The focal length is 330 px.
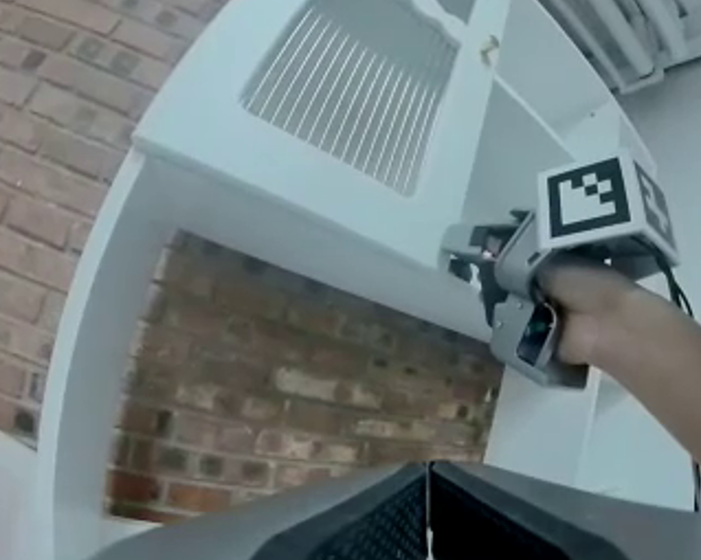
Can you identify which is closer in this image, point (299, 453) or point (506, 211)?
point (299, 453)

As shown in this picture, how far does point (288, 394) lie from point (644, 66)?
1.700 metres

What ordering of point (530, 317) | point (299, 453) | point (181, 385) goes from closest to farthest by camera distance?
point (530, 317) → point (181, 385) → point (299, 453)

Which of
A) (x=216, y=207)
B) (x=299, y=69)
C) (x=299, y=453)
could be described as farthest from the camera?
(x=299, y=453)

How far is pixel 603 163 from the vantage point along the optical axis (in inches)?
6.67

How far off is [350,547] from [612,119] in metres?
0.947

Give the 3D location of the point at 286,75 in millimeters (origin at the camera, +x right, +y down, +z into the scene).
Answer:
(-63, -185, 284)

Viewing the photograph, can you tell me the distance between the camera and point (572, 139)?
69.2 centimetres

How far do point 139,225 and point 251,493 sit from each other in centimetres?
48.7

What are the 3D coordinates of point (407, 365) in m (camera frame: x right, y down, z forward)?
(0.118, 0.182, 0.681)

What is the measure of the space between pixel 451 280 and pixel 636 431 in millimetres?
712

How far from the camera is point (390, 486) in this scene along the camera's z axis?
84mm

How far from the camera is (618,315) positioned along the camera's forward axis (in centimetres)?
16.5

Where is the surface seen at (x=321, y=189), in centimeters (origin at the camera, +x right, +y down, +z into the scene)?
(-2.5, -7.6, 28.0)

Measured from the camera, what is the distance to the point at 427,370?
0.701 meters

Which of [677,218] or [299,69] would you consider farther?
[677,218]

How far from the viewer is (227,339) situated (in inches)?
21.48

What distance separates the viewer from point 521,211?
8.31 inches

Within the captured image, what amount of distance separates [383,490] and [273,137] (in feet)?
0.868

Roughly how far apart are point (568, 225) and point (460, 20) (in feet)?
1.213

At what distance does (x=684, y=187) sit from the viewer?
31.77 inches

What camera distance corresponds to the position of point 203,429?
517mm

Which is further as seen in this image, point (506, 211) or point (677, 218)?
point (677, 218)
